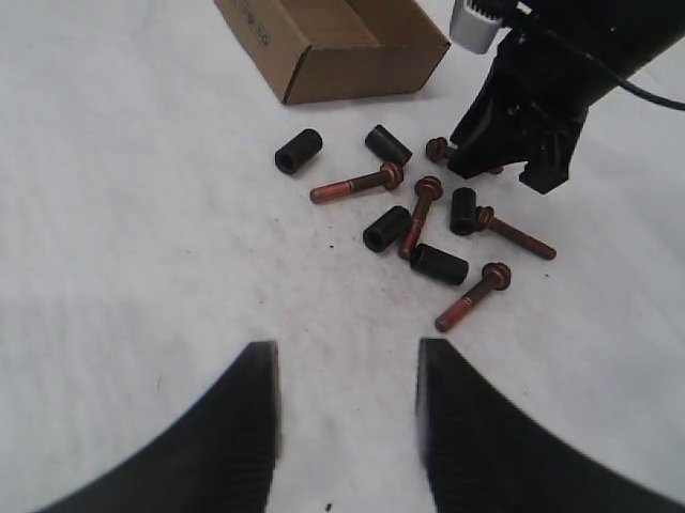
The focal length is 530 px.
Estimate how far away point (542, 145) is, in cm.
31.5
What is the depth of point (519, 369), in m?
0.319
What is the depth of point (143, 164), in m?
0.294
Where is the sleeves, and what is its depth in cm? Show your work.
Pixel: (385, 227)
Endpoints: (378, 218), (396, 240)
Span in pixels = sqrt((396 - 378)^2 + (240 - 218)^2) = 28 px
Real span: about 1.8 cm
Distance from the camera = focal length * real span / span in pixels = 530 * 1.8 / 28 = 34.1 cm
